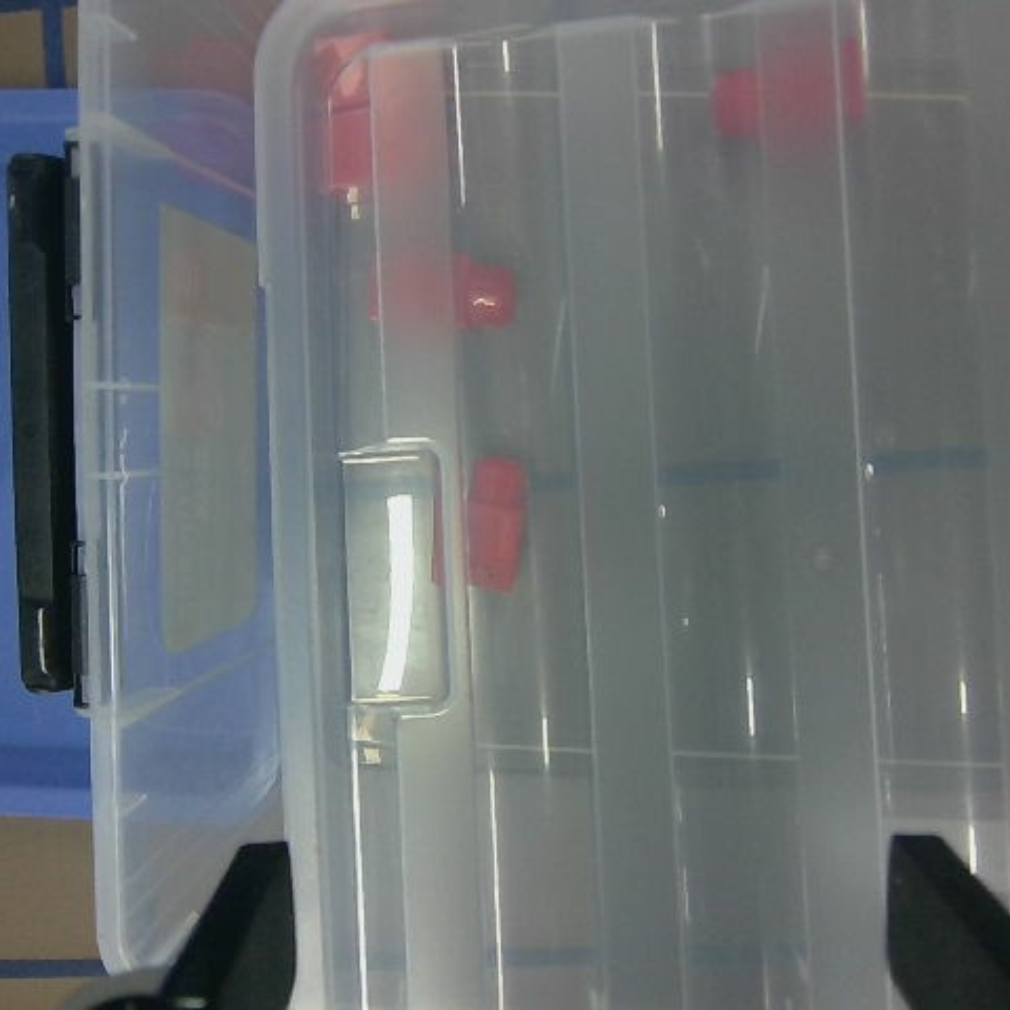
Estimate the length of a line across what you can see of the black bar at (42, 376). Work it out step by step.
Real size ≈ 17.0 cm
Edges: (35, 156), (52, 690)
Size in pixels = √((52 − 35)² + (690 − 156)²) = 534 px
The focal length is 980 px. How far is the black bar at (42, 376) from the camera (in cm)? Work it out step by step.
Depth = focal length × real size ÷ size in pixels = 980 × 17.0 ÷ 534 = 31.2 cm
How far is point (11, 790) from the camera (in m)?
0.46
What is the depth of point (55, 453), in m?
0.31
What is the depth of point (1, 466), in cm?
46.7
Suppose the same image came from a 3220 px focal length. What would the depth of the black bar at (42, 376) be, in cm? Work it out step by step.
Depth = focal length × real size ÷ size in pixels = 3220 × 17.0 ÷ 534 = 102.5 cm
